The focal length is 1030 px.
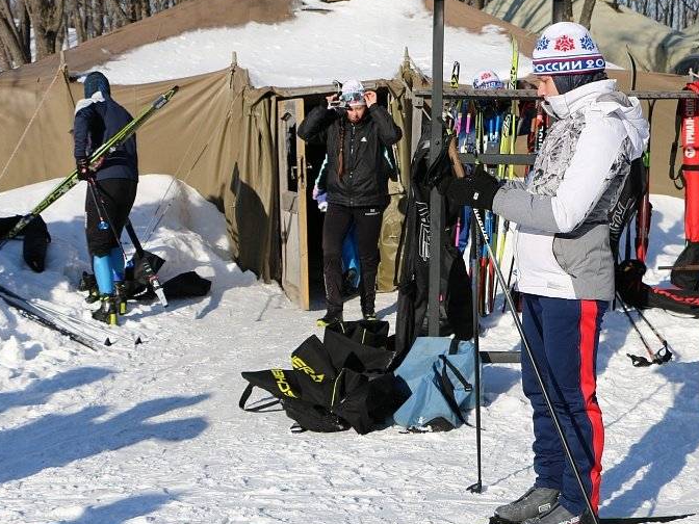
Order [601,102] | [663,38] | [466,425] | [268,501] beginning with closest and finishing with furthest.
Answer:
[601,102]
[268,501]
[466,425]
[663,38]

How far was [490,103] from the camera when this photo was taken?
726 cm

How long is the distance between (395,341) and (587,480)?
8.75 feet

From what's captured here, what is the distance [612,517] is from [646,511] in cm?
17

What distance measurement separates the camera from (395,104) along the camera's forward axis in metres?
9.49

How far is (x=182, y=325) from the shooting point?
819 centimetres

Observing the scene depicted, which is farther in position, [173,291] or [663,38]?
[663,38]

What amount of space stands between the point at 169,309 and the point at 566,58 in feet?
18.7

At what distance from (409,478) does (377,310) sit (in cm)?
434

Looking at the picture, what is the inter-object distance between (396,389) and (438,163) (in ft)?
5.93

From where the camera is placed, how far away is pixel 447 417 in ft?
17.3

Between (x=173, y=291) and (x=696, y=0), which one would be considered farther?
(x=696, y=0)

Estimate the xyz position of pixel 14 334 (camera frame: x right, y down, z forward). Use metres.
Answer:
(-2.31, 0.50, 7.16)

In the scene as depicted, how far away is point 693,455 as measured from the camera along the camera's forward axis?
4880 mm

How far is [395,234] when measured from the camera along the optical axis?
31.1ft

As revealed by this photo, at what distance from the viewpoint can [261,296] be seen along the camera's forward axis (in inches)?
372

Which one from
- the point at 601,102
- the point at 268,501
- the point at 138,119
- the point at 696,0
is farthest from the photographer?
the point at 696,0

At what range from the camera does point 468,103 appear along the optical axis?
7134 mm

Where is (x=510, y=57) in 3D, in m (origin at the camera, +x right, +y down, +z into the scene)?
(1.87, -2.37, 11.84)

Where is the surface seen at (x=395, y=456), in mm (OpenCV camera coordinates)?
(220, 925, 4892)

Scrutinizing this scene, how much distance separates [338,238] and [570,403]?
14.2 feet

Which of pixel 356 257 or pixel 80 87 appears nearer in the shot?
pixel 356 257

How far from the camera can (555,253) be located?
11.6 ft
